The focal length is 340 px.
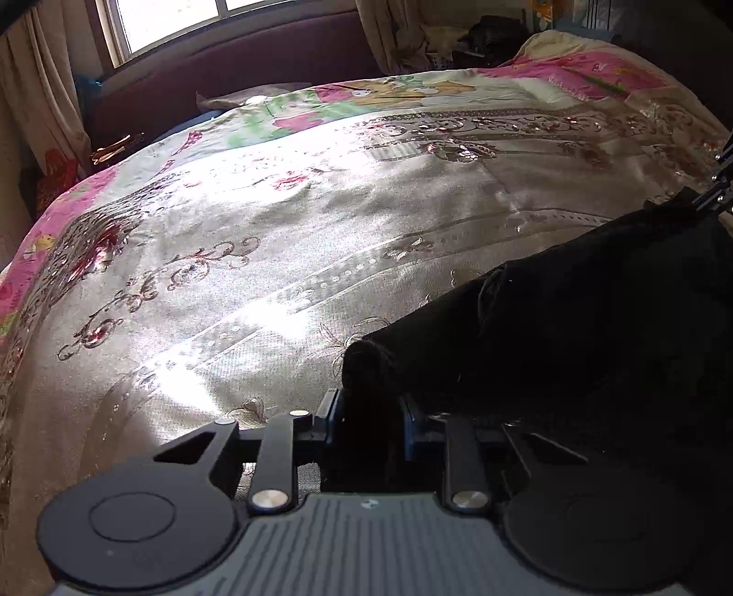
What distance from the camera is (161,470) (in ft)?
0.207

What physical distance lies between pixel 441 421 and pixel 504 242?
16.4cm

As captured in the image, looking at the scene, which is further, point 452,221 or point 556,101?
point 556,101

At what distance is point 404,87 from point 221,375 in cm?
69.8

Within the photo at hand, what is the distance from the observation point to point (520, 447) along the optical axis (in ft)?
0.250

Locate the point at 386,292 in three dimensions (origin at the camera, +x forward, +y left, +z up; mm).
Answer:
(199, -10, 16)

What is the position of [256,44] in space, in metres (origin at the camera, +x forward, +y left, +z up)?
(1.235, 0.572, 1.389)

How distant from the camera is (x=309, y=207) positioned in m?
0.272

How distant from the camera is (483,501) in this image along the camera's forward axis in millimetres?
60

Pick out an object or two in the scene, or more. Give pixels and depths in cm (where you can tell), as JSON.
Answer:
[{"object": "dark maroon headboard", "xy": [239, 59], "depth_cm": 125.7}, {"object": "wide bed", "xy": [283, 257], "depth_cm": 23.1}, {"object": "bright window", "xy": [179, 18]}]

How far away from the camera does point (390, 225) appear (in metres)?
0.243

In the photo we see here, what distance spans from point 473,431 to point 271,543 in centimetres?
6.4

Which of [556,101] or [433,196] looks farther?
[556,101]

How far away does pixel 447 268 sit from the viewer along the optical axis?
0.209 meters

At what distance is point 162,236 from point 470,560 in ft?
1.088

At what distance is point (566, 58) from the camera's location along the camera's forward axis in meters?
0.632

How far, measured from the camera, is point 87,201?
1.526 feet
